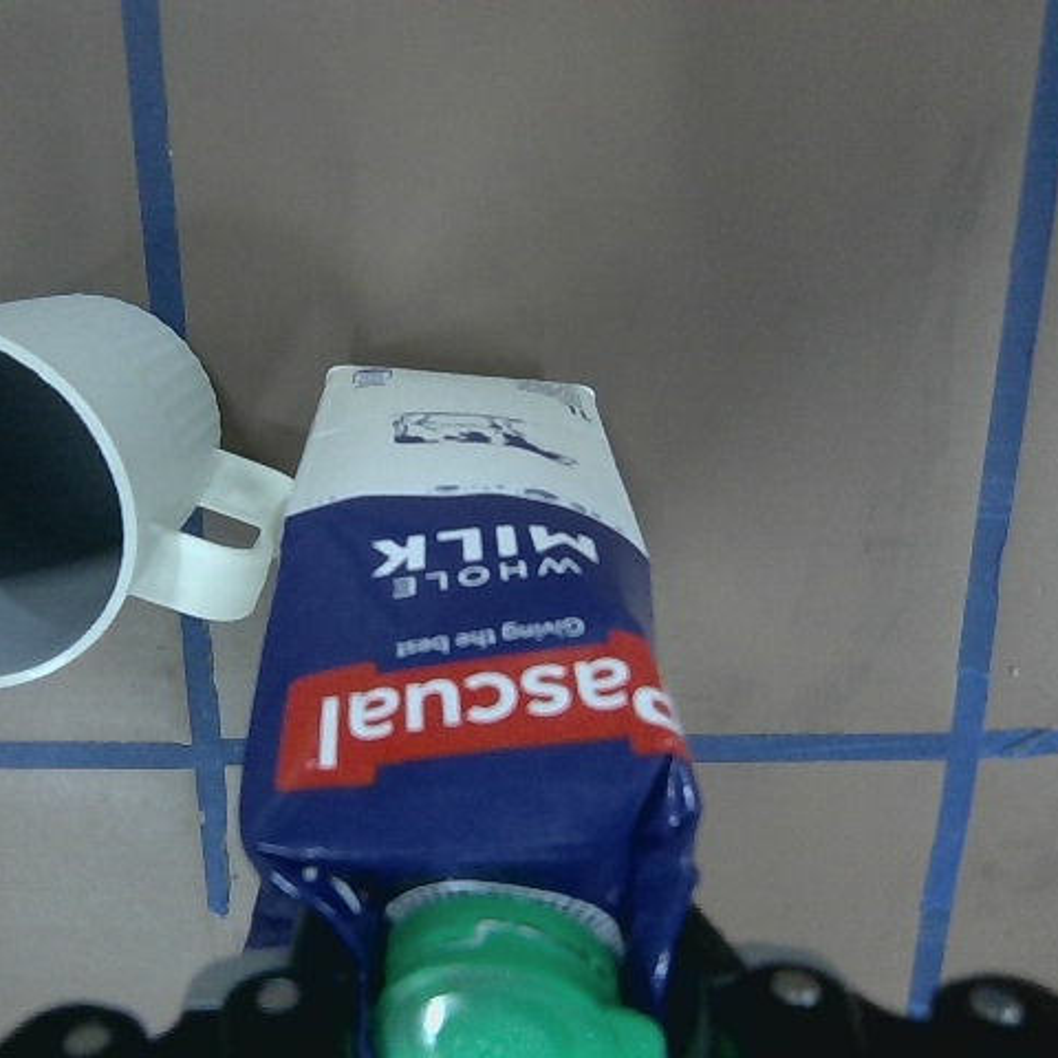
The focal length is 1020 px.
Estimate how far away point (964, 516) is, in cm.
30.4
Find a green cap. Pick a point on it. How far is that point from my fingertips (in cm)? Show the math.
Where the fingertips would meet: at (485, 905), depth ≈ 16.0 cm
Green cap: at (499, 970), depth ≈ 12.2 cm
Ahead = object depth − fingertip depth = 12.2 − 16.0 = -3.8 cm
Right of the fingertips ≈ -0.1 cm
Down from the fingertips ≈ -0.6 cm
Distance = √(ahead² + right² + down²) = √((-3.8)² + (-0.1)² + (-0.6)²) = 3.8 cm
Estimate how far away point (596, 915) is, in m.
0.13
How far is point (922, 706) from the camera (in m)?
0.32
